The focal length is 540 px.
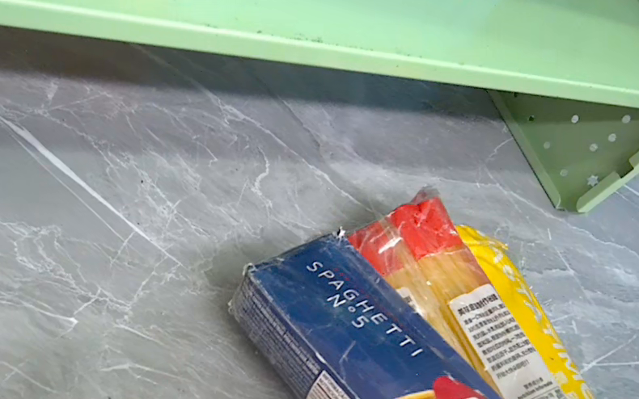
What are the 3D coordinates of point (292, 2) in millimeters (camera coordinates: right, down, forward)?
(-15, -82, 267)

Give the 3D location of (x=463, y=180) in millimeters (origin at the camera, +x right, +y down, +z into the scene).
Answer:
(113, -11, 484)

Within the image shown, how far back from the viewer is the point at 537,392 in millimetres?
304

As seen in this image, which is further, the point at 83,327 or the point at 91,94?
the point at 91,94

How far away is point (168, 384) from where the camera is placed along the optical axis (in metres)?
0.259

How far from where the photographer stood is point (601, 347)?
439mm

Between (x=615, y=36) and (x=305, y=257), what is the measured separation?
0.268 meters

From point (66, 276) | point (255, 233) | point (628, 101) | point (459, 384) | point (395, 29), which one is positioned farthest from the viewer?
point (628, 101)

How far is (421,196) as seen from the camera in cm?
36.7

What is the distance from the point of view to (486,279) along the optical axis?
34.2cm

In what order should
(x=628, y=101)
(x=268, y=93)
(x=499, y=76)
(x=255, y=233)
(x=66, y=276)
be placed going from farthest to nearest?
1. (x=268, y=93)
2. (x=628, y=101)
3. (x=255, y=233)
4. (x=499, y=76)
5. (x=66, y=276)

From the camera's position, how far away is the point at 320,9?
0.899 ft

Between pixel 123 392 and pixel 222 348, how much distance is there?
2.33 inches

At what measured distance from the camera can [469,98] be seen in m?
0.568

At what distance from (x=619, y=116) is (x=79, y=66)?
1.370 feet

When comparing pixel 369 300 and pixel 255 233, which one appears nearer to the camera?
pixel 369 300

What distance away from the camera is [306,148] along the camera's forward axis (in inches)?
16.41

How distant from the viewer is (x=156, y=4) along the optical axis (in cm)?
22.1

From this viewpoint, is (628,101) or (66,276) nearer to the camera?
(66,276)

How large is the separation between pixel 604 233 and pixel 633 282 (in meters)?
0.047

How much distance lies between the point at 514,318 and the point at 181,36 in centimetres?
23.4

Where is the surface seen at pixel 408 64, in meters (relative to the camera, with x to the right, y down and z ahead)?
(0.039, -0.059, 0.288)

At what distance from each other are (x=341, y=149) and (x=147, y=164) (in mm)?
157
